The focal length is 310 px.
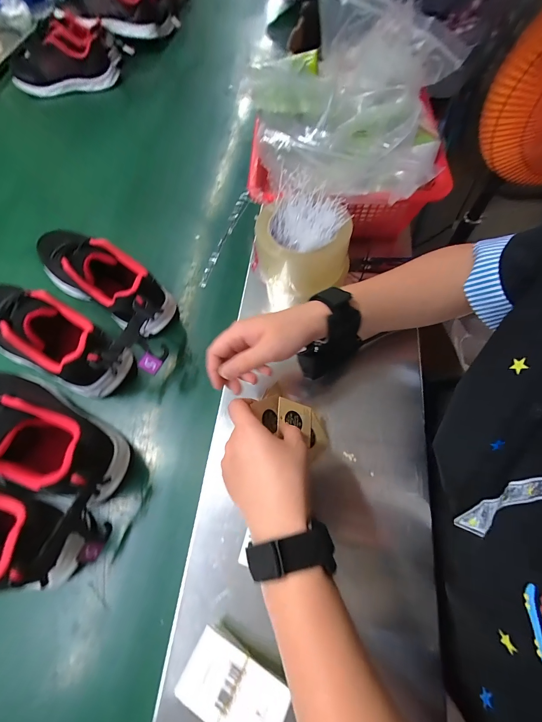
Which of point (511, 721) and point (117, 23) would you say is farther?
point (117, 23)

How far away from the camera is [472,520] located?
0.278 meters

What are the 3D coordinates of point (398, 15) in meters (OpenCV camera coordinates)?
(0.161, -0.436, 0.389)

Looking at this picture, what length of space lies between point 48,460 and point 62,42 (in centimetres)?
89.4

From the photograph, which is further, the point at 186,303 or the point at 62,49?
the point at 62,49

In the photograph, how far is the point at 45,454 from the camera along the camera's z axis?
36.3 cm

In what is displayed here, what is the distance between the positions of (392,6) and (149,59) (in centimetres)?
70.7

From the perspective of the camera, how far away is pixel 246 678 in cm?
25.3

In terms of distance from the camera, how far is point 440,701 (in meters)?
0.299

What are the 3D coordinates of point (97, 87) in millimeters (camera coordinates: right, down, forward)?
(-410, -646, 726)

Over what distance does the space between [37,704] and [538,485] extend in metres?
0.472

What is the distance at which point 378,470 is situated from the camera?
0.431 metres

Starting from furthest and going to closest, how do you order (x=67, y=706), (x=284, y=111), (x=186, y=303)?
(x=186, y=303) → (x=284, y=111) → (x=67, y=706)

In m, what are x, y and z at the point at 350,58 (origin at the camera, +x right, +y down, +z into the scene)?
(0.115, -0.440, 0.447)

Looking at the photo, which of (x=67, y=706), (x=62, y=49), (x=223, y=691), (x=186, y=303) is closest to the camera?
(x=223, y=691)

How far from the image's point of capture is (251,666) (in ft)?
0.841

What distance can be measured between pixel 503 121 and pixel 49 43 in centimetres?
89.7

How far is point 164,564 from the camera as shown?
0.350 meters

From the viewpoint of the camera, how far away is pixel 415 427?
0.443 meters

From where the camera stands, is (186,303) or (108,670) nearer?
(108,670)

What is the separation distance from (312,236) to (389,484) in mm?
338

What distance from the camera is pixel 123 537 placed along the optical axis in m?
0.346

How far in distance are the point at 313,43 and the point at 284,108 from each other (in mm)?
181
